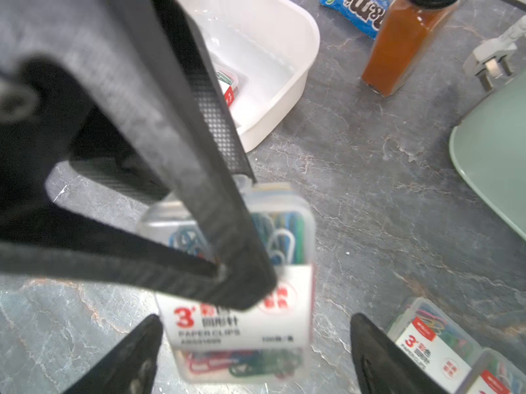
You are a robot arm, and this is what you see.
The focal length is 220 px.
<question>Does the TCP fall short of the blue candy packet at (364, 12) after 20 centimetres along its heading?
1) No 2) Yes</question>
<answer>2) Yes</answer>
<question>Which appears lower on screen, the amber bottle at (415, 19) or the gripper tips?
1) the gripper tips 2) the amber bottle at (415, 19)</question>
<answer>1) the gripper tips</answer>
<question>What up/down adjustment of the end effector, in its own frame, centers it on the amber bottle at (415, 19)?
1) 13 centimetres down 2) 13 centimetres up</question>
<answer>2) 13 centimetres up</answer>
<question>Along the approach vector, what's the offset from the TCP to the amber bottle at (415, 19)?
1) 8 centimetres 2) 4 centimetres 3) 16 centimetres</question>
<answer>3) 16 centimetres</answer>
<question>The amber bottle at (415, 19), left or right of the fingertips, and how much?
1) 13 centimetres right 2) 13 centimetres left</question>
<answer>1) 13 centimetres right</answer>
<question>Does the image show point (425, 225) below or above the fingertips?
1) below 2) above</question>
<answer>2) above</answer>
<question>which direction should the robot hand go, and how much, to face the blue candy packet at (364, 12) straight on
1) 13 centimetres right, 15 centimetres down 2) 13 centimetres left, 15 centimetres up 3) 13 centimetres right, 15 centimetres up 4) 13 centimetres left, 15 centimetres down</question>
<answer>3) 13 centimetres right, 15 centimetres up</answer>
